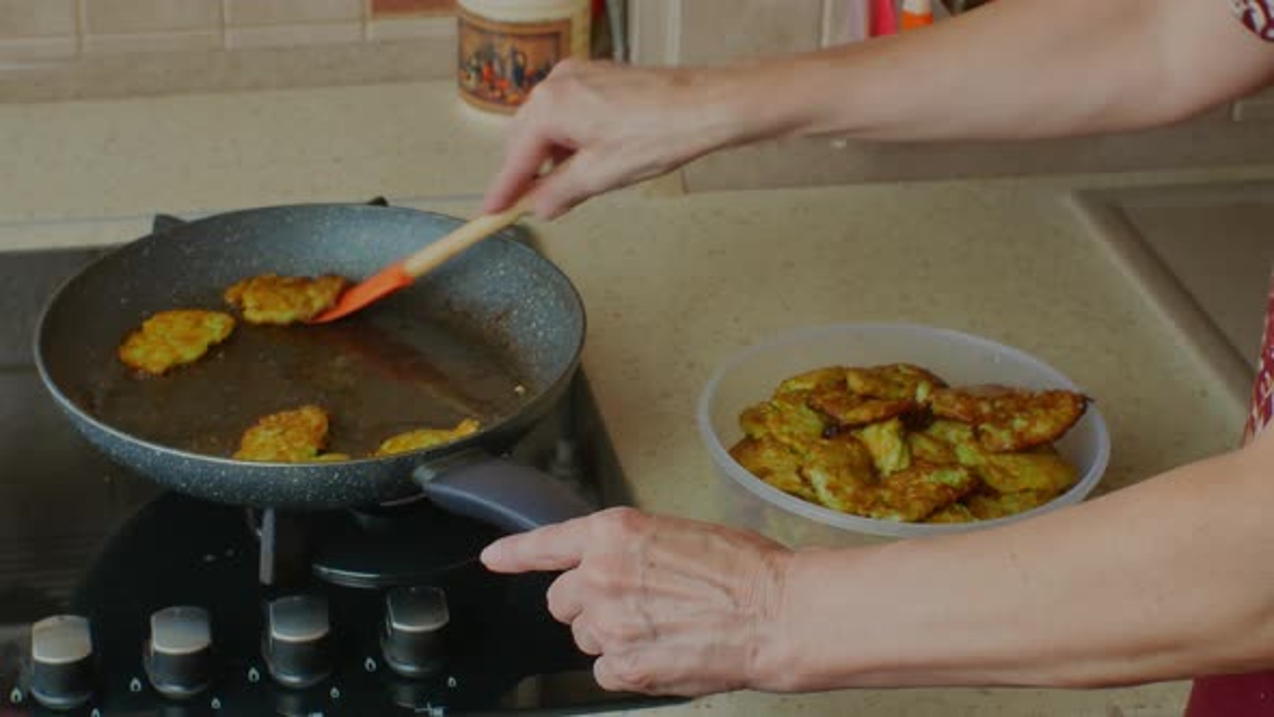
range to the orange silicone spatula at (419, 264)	4.8ft
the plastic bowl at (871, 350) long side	0.7ft
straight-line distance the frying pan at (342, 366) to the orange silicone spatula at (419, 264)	0.2ft
